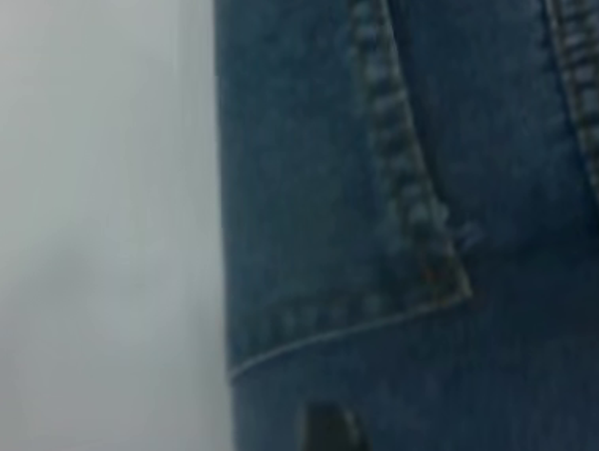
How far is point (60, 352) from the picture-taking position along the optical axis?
24.4 cm

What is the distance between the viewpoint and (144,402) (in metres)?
0.241

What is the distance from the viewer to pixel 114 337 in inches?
9.59

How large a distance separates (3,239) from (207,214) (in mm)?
55

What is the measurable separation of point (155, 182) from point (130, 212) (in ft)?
0.033

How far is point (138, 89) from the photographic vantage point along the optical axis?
25.0 centimetres

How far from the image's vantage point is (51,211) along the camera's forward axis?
24.8 centimetres

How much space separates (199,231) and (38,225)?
0.141 feet

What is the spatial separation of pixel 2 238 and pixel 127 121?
4.5 cm

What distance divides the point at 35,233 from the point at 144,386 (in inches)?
1.94

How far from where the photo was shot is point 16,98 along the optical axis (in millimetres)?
252

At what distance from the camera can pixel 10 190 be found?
0.249 meters

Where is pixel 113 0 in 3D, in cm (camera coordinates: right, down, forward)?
(-5.0, -6.0, 25.4)

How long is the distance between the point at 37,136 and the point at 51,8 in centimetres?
3.5

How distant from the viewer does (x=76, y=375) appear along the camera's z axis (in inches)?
9.58

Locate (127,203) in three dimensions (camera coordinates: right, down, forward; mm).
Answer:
(-45, -6, 247)

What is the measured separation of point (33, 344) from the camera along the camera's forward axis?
0.245 m

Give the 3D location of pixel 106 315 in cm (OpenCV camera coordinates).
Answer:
(-4.9, 2.3, 24.4)
